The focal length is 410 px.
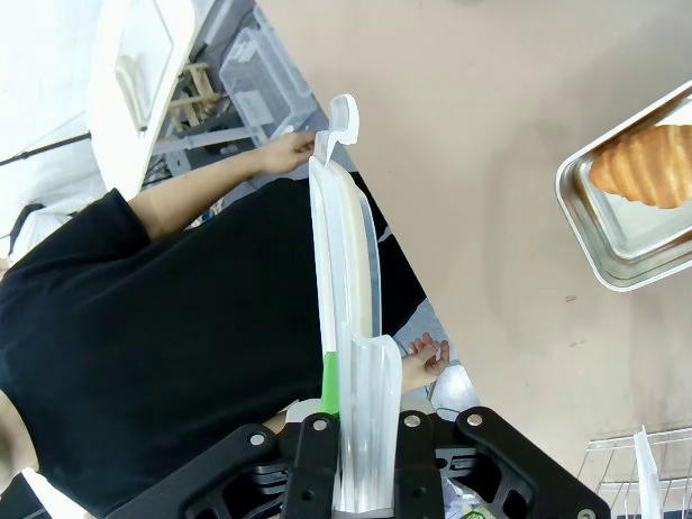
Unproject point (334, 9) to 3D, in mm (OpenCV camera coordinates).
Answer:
(-14, -318, 451)

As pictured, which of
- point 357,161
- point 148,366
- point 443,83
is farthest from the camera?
point 357,161

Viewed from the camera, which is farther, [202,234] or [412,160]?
[202,234]

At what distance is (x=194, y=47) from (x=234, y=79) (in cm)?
47.0

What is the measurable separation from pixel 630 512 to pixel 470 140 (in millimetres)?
564

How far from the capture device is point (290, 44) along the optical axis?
1.725ft

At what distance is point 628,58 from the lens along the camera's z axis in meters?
0.260

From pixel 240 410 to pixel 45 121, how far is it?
8.079ft

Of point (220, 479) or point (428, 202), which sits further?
point (428, 202)

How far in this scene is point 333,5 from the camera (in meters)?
0.449

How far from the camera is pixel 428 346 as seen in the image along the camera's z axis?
2.396 ft

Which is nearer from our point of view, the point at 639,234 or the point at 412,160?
the point at 639,234

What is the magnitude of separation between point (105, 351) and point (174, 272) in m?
0.138

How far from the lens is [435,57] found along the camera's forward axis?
39.3 cm

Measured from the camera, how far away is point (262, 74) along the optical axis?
69.32 inches

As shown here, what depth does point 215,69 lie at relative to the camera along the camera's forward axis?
2013 millimetres

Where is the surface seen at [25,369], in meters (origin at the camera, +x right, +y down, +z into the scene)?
(-0.406, 0.138, 0.388)

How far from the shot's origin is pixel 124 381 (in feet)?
1.409

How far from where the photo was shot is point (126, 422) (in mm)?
418

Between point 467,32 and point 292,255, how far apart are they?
1.250 ft

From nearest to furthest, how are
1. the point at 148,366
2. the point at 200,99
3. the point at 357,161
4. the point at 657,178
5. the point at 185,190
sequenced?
the point at 657,178, the point at 148,366, the point at 357,161, the point at 185,190, the point at 200,99

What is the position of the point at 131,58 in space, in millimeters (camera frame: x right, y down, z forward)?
(-585, -552, 914)

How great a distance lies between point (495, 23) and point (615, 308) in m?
0.311
